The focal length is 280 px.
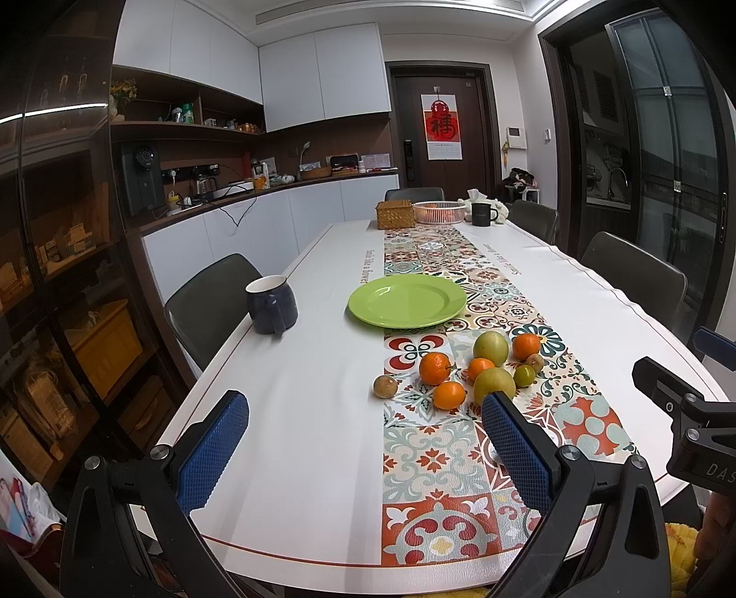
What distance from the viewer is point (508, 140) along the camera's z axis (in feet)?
6.425

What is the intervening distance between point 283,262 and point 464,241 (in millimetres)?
1415

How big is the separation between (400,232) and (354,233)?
7.66 inches

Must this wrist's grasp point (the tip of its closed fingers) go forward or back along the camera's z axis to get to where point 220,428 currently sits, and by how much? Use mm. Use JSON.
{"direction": "back", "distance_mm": 47}

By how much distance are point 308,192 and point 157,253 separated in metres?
1.517

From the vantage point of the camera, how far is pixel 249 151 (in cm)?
212.7

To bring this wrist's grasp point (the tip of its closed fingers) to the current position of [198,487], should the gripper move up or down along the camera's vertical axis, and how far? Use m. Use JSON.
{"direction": "down", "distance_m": 0.017}

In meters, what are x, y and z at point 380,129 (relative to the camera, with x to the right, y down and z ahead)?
(0.135, -1.567, 2.048)

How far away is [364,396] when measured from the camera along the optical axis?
1.105 feet

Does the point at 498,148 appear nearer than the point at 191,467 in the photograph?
No

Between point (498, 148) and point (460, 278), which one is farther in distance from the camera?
point (498, 148)

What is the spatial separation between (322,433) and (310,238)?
214.4 centimetres

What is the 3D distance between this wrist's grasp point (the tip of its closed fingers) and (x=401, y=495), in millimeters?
158

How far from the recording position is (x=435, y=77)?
188.6cm

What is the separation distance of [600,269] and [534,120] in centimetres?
203.2

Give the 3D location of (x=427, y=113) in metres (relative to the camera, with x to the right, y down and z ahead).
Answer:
(0.575, -1.828, 2.082)

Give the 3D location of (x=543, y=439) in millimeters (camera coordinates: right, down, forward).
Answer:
(55, 39, 68)

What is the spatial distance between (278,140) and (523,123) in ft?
7.360

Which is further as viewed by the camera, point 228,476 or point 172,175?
point 172,175

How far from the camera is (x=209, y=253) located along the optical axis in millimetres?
1121

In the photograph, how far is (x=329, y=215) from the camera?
2.175 m

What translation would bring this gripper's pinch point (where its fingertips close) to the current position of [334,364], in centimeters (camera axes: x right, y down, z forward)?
(-4.3, 3.9, 26.9)

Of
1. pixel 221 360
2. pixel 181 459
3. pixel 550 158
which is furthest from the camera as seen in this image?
pixel 550 158

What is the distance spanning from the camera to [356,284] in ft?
2.119

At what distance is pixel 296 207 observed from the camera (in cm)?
214.6

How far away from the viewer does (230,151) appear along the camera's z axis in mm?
1842

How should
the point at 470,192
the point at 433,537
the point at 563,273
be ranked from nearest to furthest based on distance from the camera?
the point at 433,537, the point at 563,273, the point at 470,192
